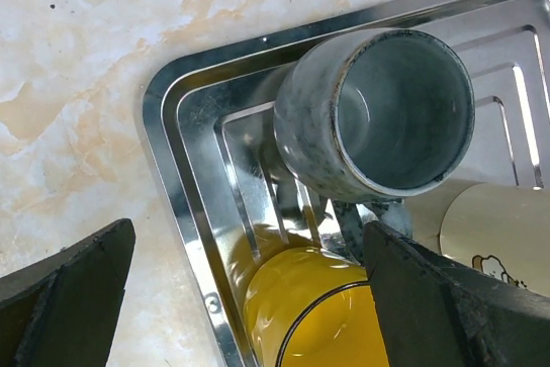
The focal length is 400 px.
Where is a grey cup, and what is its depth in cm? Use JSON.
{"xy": [371, 109], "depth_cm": 26.0}
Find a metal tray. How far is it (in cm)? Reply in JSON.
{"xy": [163, 129], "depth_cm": 23.6}
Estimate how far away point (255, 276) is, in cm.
25.8
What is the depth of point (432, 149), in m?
0.217
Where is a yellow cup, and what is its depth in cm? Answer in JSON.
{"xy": [322, 342], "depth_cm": 27.3}
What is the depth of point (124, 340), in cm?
25.2
